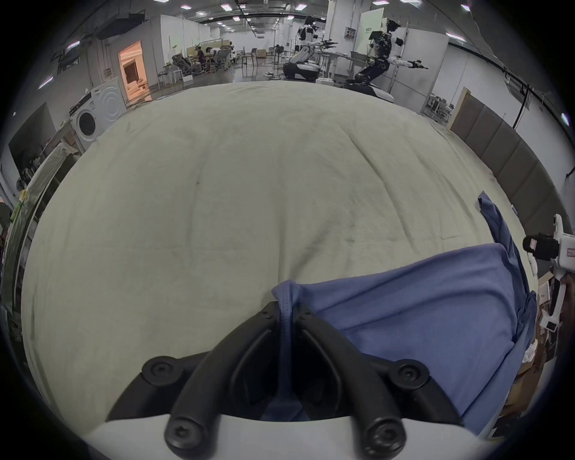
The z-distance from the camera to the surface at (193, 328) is 91 millimetres.
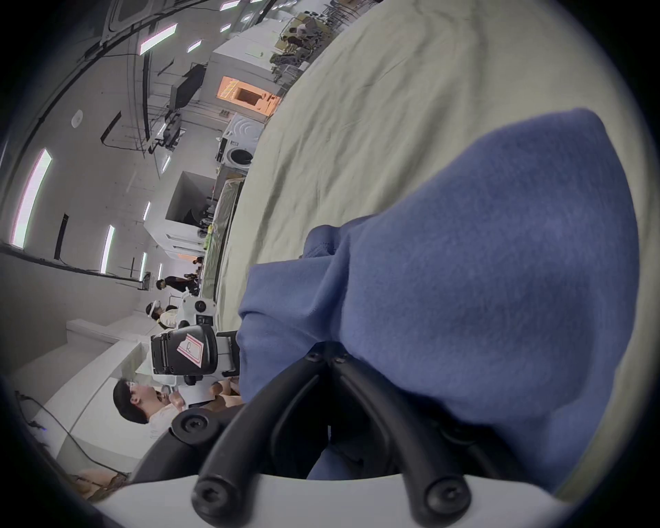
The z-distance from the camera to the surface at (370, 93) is 150 millimetres.
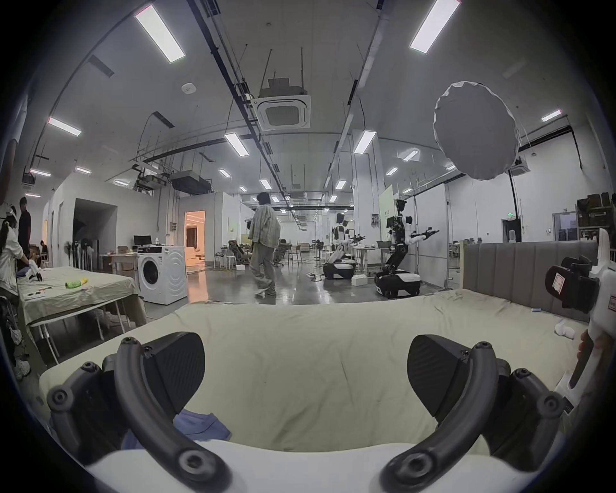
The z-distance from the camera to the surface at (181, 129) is 4743 millimetres.
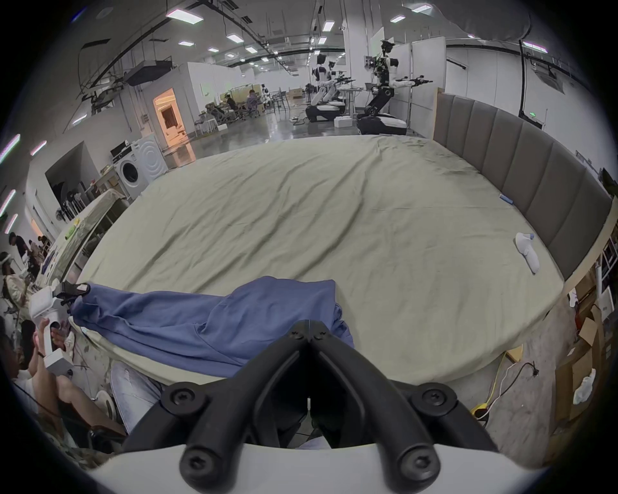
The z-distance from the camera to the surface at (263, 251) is 373 millimetres.
